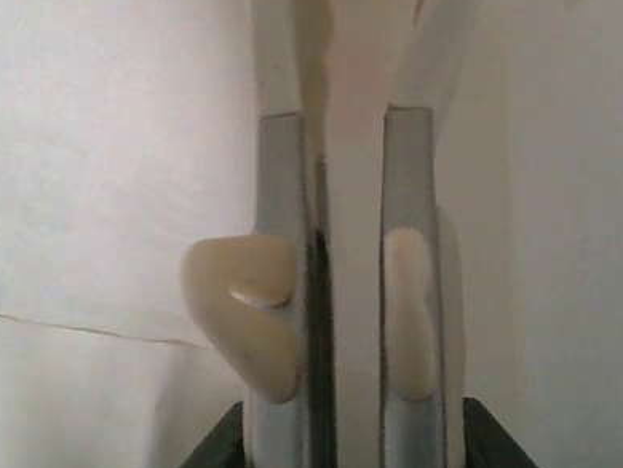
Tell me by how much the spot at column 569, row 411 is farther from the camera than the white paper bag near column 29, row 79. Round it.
~7 cm
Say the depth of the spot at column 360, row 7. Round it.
~18 cm
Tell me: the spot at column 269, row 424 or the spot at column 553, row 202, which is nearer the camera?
the spot at column 269, row 424
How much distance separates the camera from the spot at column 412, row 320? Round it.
~8 cm
